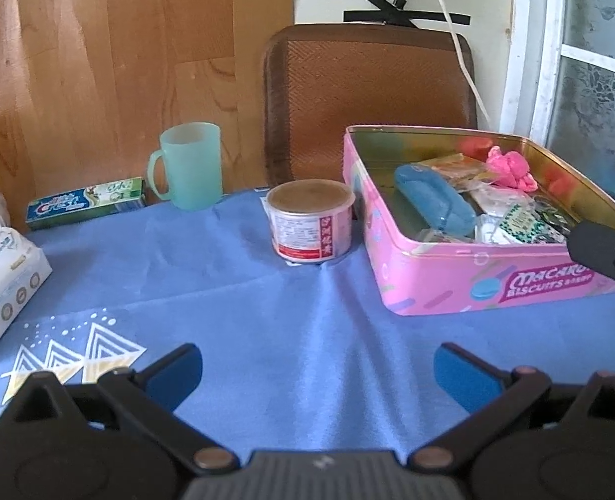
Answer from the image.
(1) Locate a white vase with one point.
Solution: white vase not visible
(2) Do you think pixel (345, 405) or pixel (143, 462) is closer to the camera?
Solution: pixel (143, 462)
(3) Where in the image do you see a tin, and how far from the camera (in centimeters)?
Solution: (468, 277), 26.7 cm
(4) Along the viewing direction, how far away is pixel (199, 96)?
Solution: approx. 49.6 cm
